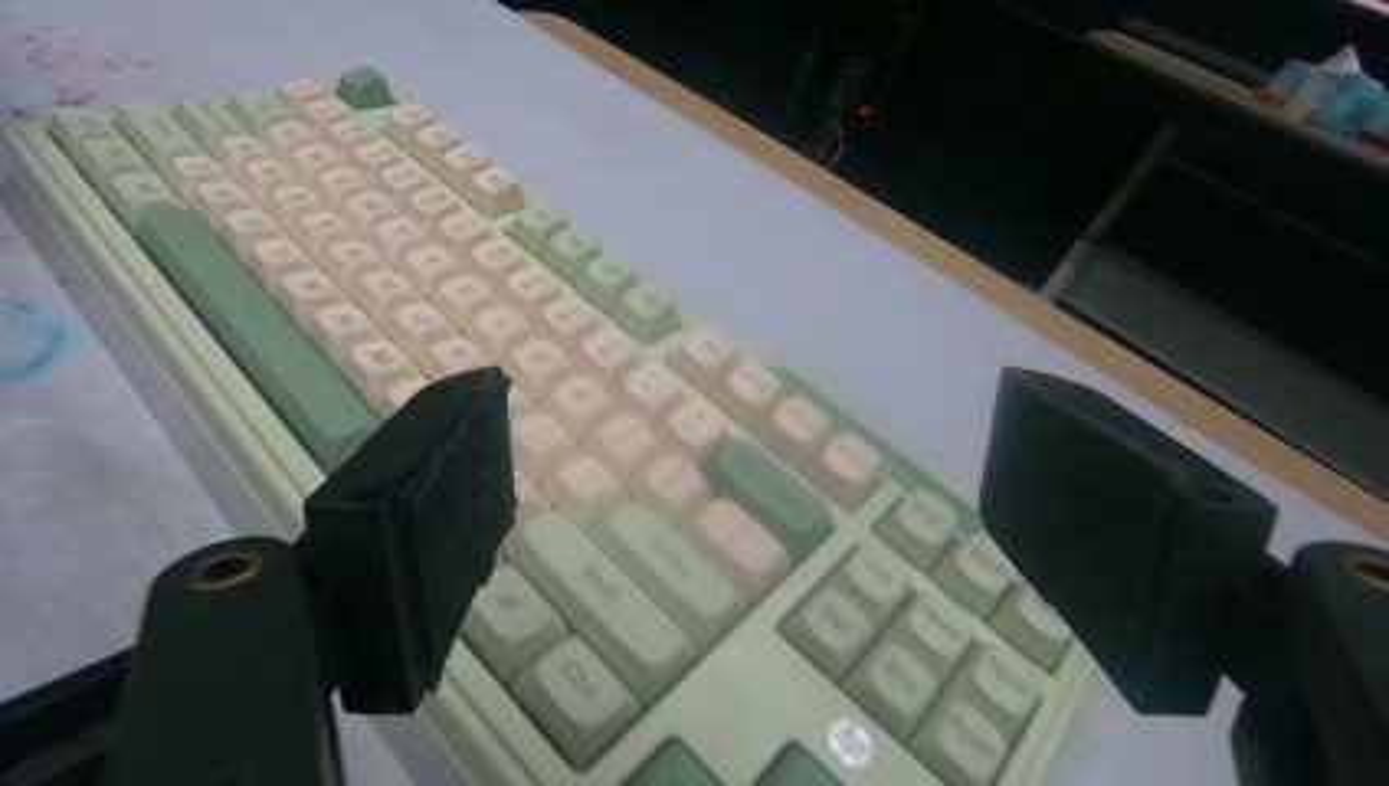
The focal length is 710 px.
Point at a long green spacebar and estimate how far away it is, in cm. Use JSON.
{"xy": [325, 414], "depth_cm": 17.8}
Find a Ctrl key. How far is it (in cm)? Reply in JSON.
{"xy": [574, 699], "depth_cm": 14.2}
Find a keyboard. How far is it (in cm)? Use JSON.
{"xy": [758, 617], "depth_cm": 17.3}
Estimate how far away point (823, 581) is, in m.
0.18
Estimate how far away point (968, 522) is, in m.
0.21
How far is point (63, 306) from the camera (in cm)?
21.6
